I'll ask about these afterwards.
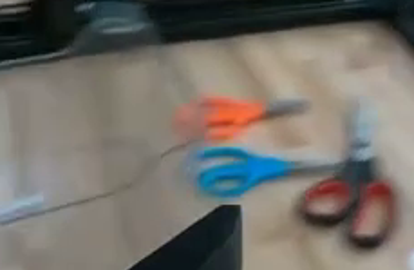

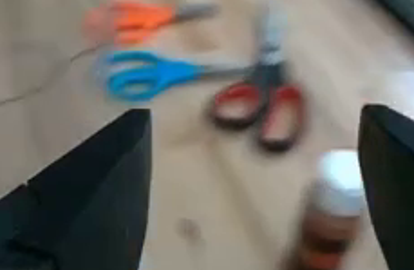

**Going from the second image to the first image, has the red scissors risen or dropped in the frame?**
dropped

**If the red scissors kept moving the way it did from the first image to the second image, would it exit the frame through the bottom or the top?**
the top

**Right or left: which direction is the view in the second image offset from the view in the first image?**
right

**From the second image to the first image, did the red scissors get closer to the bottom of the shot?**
yes

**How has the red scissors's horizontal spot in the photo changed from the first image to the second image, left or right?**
left

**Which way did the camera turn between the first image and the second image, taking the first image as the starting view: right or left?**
right

